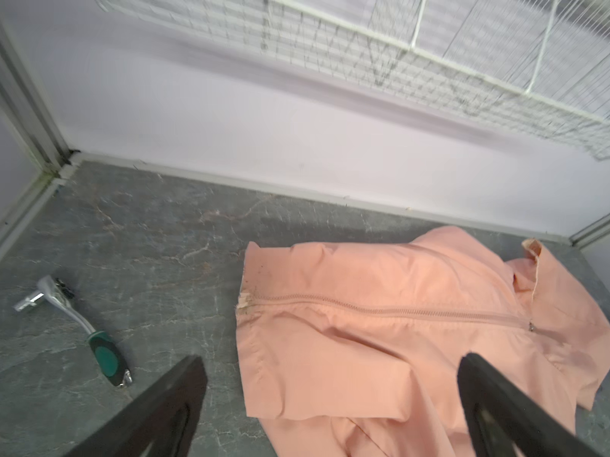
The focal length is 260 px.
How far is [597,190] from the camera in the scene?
1.735ft

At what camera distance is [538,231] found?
628 mm

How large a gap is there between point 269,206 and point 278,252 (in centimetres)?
16.6

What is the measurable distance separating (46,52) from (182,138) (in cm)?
18.0

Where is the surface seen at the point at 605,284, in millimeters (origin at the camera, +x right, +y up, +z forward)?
(757, -132, 581)

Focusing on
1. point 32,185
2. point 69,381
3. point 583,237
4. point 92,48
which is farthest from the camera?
point 583,237

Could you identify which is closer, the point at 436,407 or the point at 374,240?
the point at 436,407

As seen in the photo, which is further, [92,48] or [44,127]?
[44,127]

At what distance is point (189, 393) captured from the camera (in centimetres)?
8.6

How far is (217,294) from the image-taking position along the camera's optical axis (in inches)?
14.32

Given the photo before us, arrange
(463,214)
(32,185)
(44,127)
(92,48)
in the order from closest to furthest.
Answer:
1. (92,48)
2. (32,185)
3. (44,127)
4. (463,214)

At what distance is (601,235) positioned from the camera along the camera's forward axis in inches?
23.63

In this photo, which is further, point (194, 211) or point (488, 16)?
point (194, 211)

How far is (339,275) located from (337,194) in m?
0.25

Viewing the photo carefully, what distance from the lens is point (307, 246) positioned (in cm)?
33.0

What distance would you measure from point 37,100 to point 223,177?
27.2 centimetres

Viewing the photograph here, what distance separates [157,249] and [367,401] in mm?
333

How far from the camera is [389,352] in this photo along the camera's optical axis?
0.32 metres

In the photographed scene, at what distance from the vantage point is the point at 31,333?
303mm

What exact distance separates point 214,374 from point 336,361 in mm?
143

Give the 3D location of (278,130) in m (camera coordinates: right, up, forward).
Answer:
(-0.044, 0.162, 0.455)

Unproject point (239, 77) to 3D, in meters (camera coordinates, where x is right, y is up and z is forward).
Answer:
(-0.096, 0.214, 0.395)

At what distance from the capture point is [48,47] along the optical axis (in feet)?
1.21
